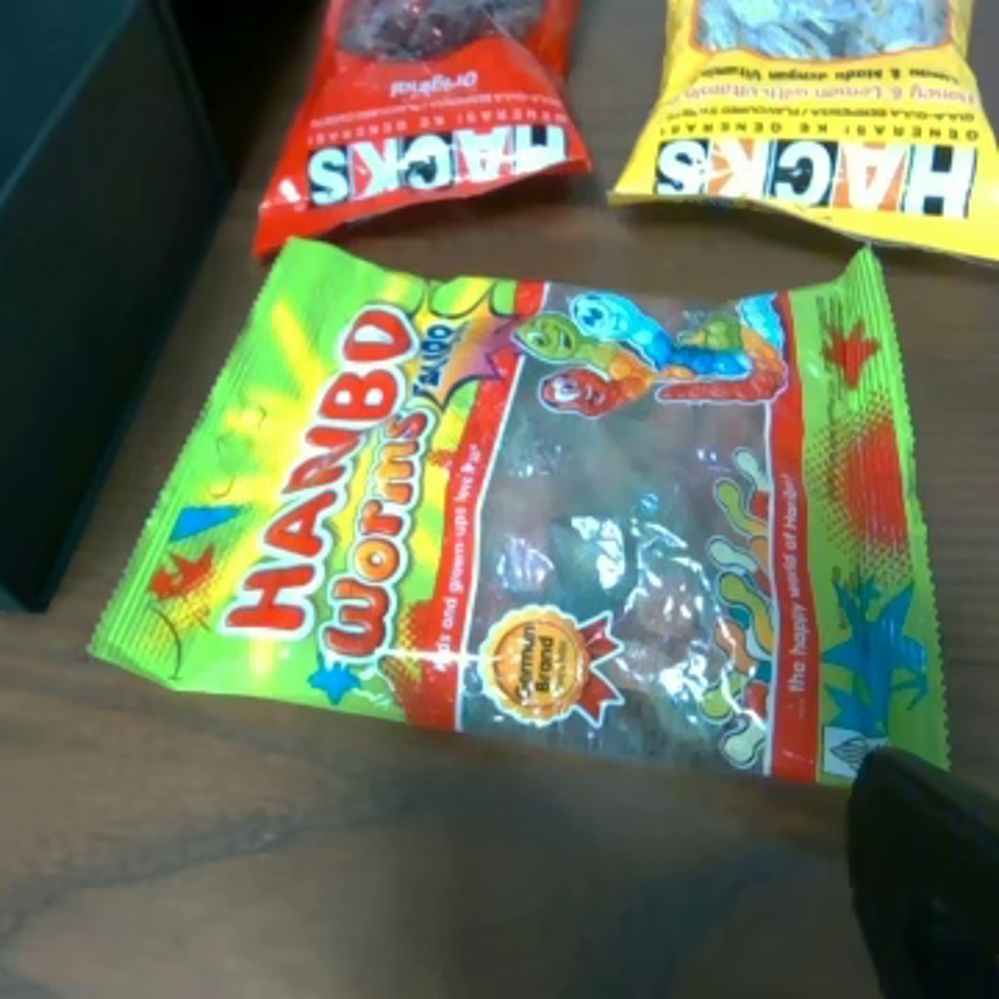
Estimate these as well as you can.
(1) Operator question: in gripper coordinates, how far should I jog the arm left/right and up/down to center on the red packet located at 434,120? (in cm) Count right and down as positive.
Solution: [1.1, -6.0]
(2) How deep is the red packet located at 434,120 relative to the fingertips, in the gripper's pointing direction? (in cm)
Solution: 25.2
